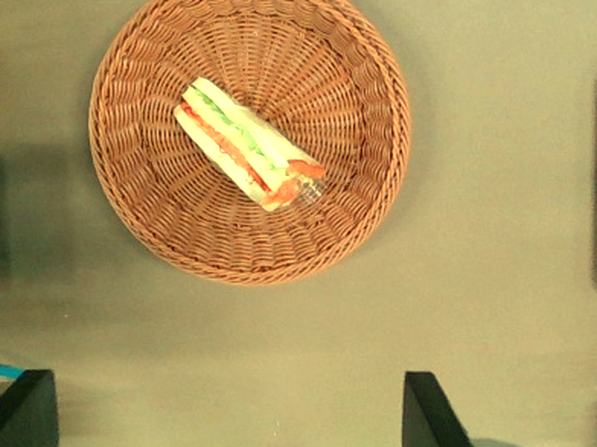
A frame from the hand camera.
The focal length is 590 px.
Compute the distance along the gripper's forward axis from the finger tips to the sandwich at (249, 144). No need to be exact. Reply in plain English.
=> 34 cm or so.
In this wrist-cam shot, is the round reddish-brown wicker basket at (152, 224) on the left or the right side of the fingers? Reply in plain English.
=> It's left for the round reddish-brown wicker basket at (152, 224).
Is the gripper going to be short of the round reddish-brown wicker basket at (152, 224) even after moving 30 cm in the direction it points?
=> Yep
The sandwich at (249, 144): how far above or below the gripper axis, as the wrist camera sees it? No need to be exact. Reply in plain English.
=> A correction of 4 cm up.
